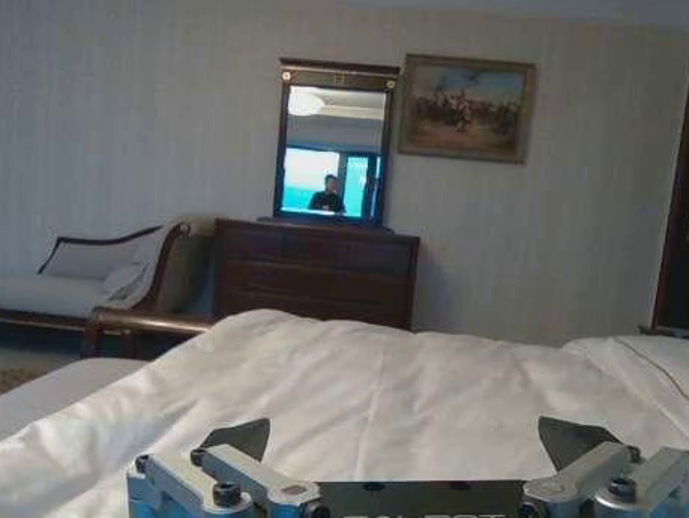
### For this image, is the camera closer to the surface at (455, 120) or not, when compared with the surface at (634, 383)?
No.

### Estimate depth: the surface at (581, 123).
Roughly 3.54 metres.

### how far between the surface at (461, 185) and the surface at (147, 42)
Roughly 2.09 metres.

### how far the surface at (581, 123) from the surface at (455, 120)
Roughly 0.76 metres.

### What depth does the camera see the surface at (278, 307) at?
Roughly 3.30 metres.

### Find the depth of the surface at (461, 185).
Roughly 3.62 metres.

